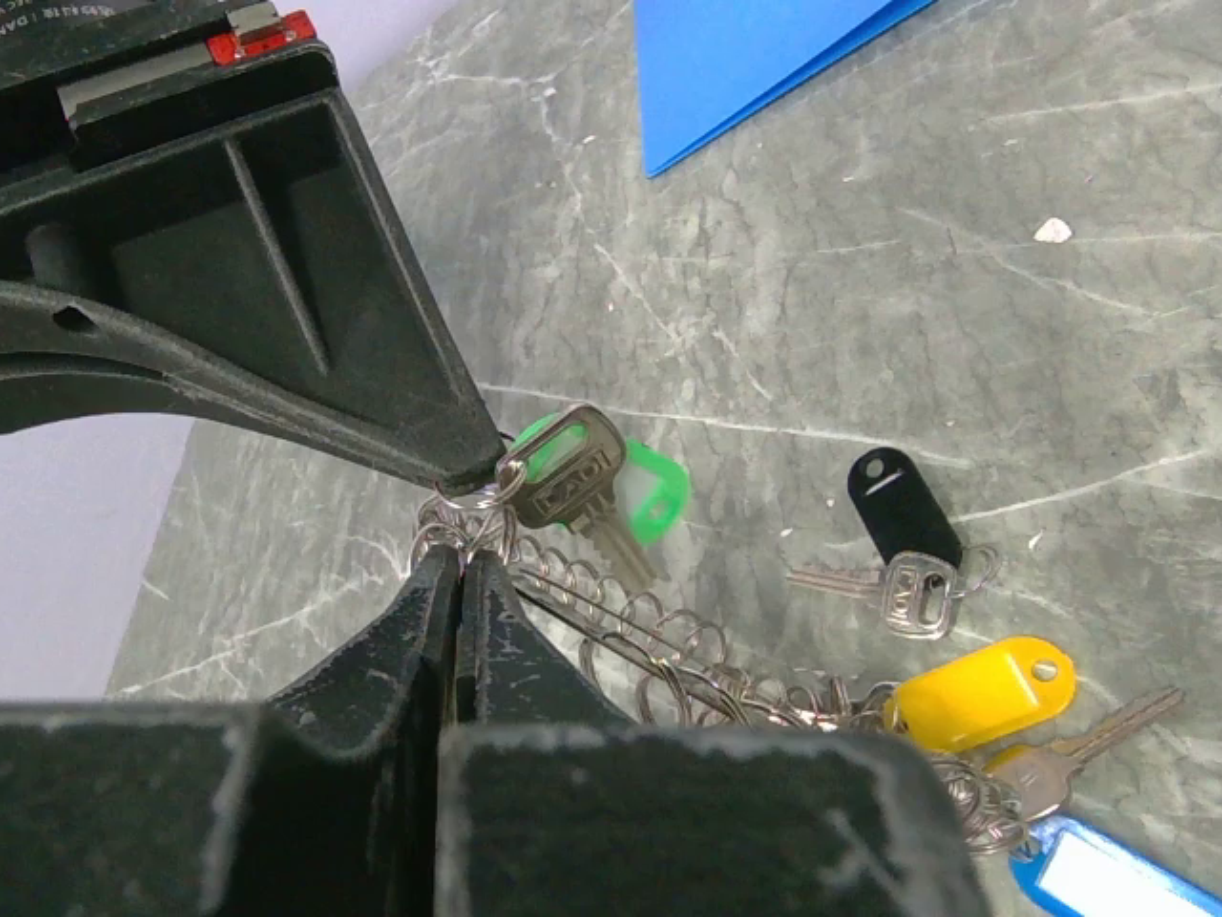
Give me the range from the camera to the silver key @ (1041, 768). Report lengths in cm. roughly 20 cm
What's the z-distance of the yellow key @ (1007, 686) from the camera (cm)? roughly 21 cm
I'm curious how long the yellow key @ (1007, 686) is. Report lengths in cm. roughly 4 cm
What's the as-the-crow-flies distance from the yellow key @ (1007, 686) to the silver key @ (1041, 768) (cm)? roughly 2 cm
